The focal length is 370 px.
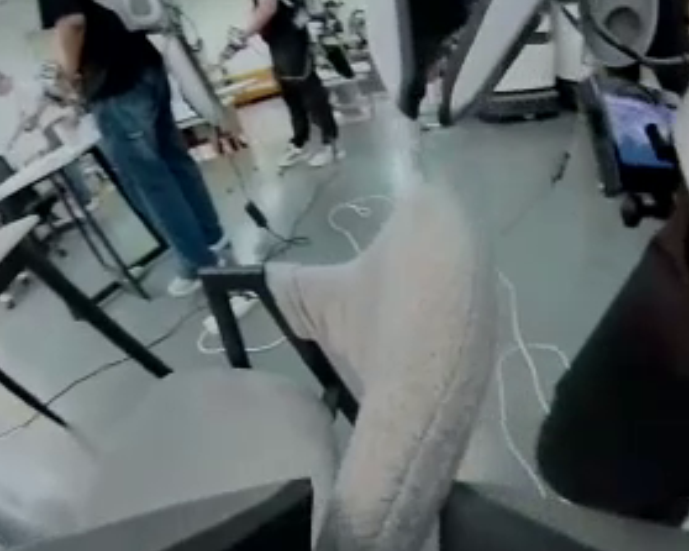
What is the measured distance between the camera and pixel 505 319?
1.144 m

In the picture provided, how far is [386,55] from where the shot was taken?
18.6cm

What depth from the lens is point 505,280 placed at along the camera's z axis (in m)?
1.285

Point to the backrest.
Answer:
(418, 334)

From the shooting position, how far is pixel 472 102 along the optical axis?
0.558 ft

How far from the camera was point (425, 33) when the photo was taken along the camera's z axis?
19.4 centimetres

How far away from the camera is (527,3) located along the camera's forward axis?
145mm

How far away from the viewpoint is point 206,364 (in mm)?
1358

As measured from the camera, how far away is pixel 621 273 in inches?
45.55
